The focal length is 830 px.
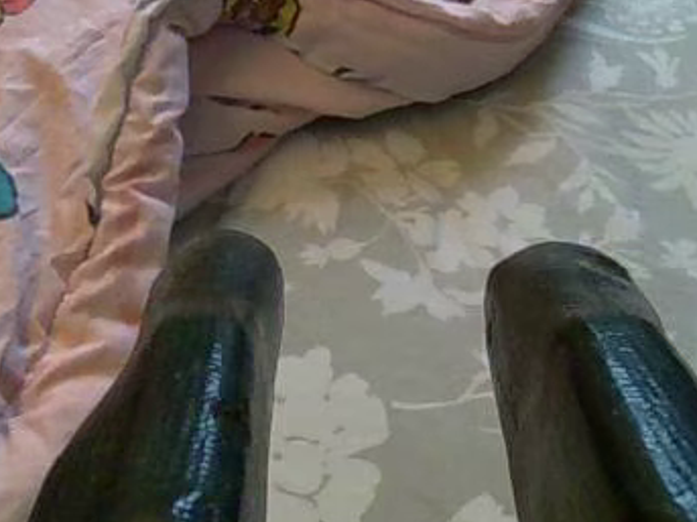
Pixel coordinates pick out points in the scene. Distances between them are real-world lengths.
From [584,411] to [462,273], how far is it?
363 millimetres

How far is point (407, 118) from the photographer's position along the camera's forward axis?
19.77 inches

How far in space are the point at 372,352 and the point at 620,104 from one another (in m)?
0.248

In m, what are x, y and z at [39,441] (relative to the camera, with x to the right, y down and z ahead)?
(-0.127, 0.074, 0.333)

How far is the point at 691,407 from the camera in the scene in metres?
0.066

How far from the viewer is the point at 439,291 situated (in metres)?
0.421

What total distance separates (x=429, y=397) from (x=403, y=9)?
209 millimetres

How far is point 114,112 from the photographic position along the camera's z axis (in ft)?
1.242

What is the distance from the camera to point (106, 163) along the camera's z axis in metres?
0.378

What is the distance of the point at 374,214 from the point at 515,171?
0.090 m

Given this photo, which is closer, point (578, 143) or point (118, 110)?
point (118, 110)

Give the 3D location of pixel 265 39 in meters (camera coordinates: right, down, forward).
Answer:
(-0.046, -0.122, 0.445)

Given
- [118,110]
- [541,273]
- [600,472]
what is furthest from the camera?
[118,110]

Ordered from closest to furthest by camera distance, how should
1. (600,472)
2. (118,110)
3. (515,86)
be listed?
(600,472)
(118,110)
(515,86)

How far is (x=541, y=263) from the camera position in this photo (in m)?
0.093

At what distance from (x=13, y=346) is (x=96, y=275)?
4.7 cm

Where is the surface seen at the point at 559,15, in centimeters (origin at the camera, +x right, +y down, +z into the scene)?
(14.2, -16.6, 55.0)

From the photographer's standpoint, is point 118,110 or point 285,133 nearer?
point 118,110

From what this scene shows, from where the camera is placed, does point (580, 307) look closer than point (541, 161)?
Yes

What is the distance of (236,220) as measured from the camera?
44.2 centimetres

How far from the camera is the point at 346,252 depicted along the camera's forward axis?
1.420ft

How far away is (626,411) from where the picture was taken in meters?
0.066

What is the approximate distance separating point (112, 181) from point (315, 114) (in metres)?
0.142
